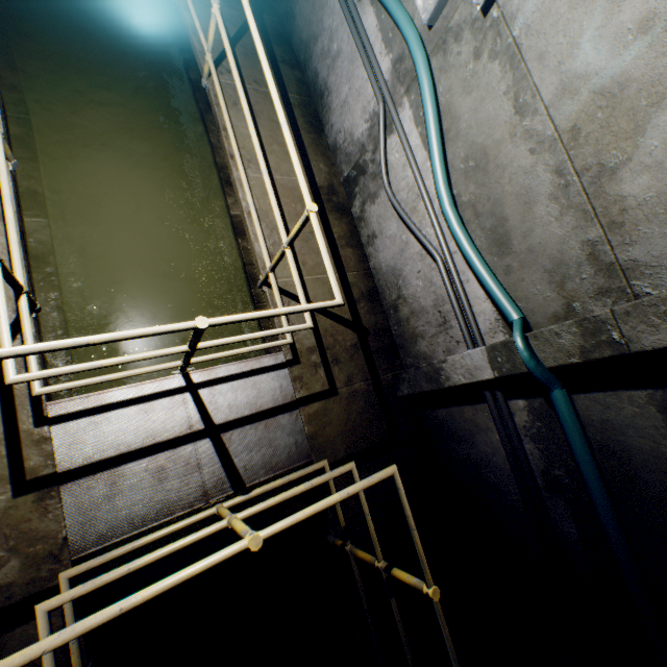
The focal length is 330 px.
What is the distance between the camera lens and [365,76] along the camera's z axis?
3.59 meters

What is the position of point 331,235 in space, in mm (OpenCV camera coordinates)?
(-19, -1169, 3957)

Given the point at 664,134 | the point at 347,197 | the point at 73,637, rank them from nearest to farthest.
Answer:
the point at 73,637, the point at 664,134, the point at 347,197

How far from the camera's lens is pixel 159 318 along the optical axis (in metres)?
3.75

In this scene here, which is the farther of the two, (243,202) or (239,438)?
(243,202)

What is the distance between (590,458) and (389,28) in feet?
13.3

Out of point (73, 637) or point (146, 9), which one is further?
point (146, 9)

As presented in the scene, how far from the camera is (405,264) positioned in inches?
141

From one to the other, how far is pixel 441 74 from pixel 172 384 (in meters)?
3.42

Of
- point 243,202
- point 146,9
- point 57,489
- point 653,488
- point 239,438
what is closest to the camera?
point 653,488

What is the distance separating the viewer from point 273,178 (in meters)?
3.80

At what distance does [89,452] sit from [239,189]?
276cm

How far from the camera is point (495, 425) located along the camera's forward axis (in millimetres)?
2836

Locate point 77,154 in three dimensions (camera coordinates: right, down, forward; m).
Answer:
(-2.95, -2.06, 3.85)

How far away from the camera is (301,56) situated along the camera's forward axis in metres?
4.48

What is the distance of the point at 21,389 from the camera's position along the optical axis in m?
2.29

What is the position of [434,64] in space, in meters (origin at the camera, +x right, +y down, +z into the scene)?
(0.86, -2.30, 2.84)

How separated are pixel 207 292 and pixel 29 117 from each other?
2582mm

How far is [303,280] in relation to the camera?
11.8 ft

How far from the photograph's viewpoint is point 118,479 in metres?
2.40

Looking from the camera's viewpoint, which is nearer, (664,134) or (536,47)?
(664,134)

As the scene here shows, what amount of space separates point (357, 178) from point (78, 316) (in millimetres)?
3398

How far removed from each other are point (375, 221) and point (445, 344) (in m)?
1.64
